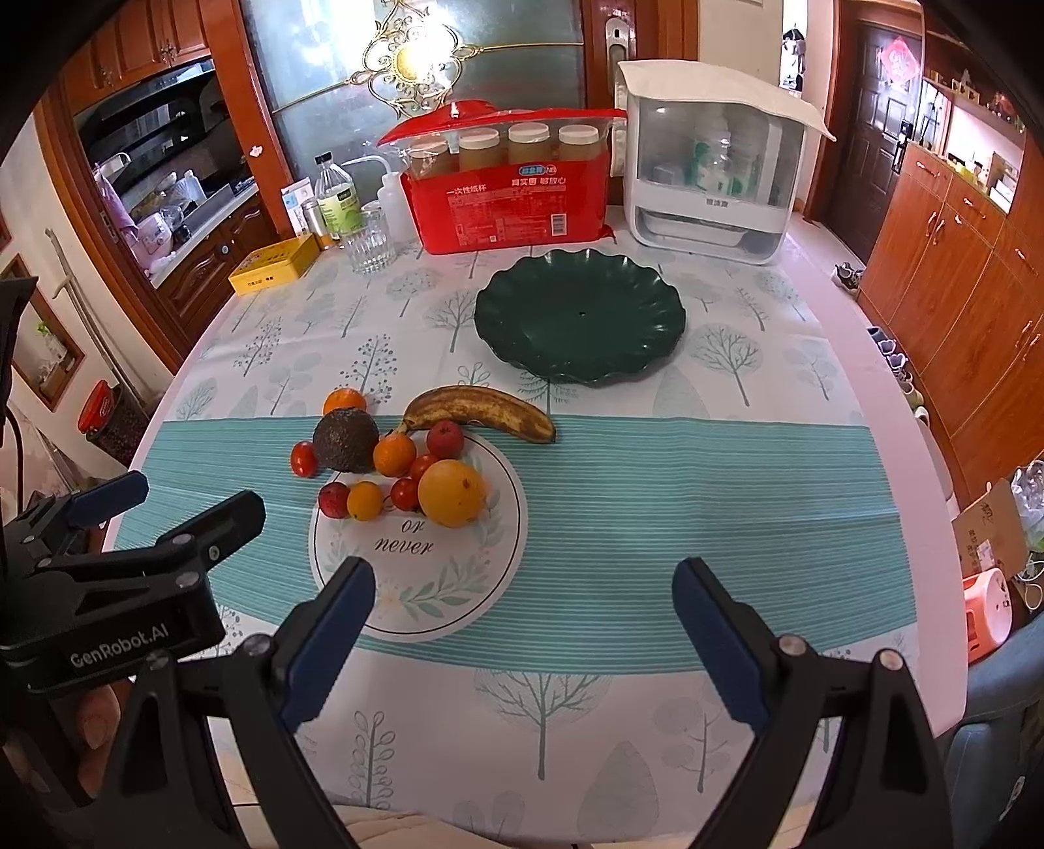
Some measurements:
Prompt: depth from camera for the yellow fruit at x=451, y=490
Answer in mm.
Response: 297 mm

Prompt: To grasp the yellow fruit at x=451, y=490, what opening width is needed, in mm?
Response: 52 mm

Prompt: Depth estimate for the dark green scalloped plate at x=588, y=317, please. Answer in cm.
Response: 44.4 cm

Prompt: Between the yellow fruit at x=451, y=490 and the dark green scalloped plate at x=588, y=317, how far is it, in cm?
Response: 27.1 cm

